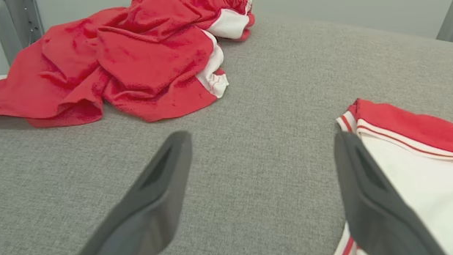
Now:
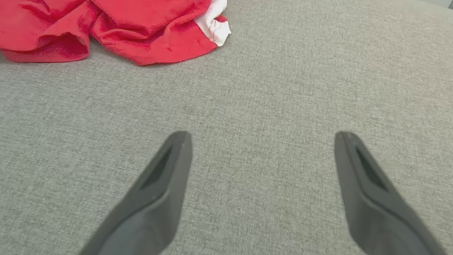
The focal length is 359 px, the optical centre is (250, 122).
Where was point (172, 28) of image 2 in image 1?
[175, 85]
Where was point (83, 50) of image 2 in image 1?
[97, 112]
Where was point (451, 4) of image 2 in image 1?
[438, 35]
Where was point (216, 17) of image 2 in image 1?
[214, 72]
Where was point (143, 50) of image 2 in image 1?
[150, 108]
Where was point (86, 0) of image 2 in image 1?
[97, 67]
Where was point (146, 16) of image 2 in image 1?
[152, 77]
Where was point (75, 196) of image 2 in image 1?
hidden
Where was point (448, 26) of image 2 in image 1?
[432, 58]
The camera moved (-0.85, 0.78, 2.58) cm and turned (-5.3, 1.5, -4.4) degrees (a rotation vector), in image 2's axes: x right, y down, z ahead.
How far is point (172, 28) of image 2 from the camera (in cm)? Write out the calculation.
Same point in image 1: (175, 85)
Lens distortion: small
Corrected for the turn = (175, 85) rotated by (5.3, -1.5, 4.4) degrees = (168, 45)
Parallax in y = 45 - 28 = 17 px
Pixels from centre = 45 - 122 = -77 px
Depth = (focal length * move down - pixels from centre * move ahead) / parallax = (359 * 0.78 - (-77) * 2.58) / 17 = (280.02 - (-198.66)) / 17 = 478.68 / 17 = 28.2 cm
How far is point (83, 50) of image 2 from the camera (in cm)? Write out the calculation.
Same point in image 1: (97, 112)
Lens distortion: small
Corrected for the turn = (97, 112) rotated by (5.3, -1.5, 4.4) degrees = (87, 66)
Parallax in y = 66 - 50 = 16 px
Pixels from centre = 66 - 122 = -56 px
Depth = (focal length * move down - pixels from centre * move ahead) / parallax = (359 * 0.78 - (-56) * 2.58) / 16 = (280.02 - (-144.48)) / 16 = 424.5 / 16 = 26.5 cm
